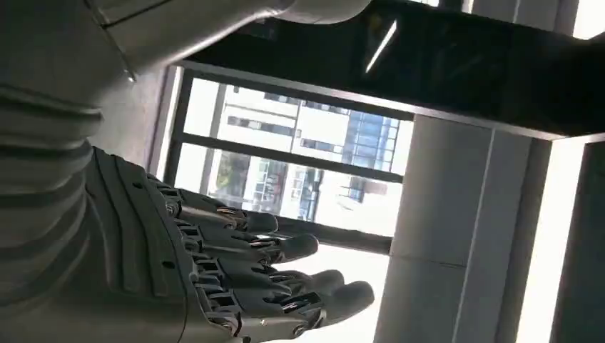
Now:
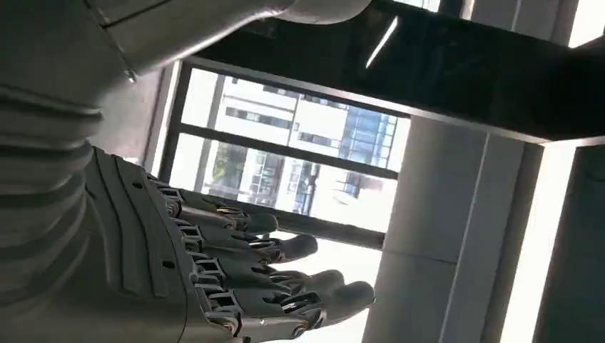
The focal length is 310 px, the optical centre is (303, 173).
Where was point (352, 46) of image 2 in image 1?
[354, 46]
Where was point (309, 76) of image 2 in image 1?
[311, 78]
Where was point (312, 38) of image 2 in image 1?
[313, 40]
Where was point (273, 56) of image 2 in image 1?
[274, 59]
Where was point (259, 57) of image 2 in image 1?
[260, 61]
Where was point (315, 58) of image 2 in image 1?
[317, 60]
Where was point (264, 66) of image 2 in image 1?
[265, 69]
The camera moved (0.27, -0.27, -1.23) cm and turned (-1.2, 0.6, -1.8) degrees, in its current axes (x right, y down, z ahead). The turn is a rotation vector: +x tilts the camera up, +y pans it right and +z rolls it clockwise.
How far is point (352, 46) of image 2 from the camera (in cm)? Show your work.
Match in image 1: (354, 46)
Lens distortion: small
Corrected for the turn = (354, 46) rotated by (1.2, -0.6, 1.8) degrees = (355, 40)
Shift in y = 40 - 46 = -6 px, too small to triangulate
Estimated depth ~ 45.8 cm
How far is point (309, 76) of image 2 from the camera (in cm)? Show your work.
Match in image 1: (311, 78)
Lens distortion: small
Corrected for the turn = (311, 78) rotated by (1.2, -0.6, 1.8) degrees = (311, 71)
Shift in y = 71 - 76 = -5 px, too small to triangulate
Estimated depth ~ 45.6 cm
